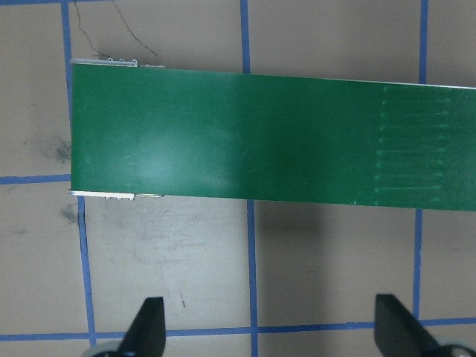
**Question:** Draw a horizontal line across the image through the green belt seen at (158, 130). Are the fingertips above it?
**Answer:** no

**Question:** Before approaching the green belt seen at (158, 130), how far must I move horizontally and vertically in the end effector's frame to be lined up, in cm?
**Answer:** 11.1 centimeters left; 8.9 centimeters up

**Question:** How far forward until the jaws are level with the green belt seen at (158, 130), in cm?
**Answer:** 26.3 centimeters

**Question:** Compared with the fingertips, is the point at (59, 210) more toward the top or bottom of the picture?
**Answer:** top

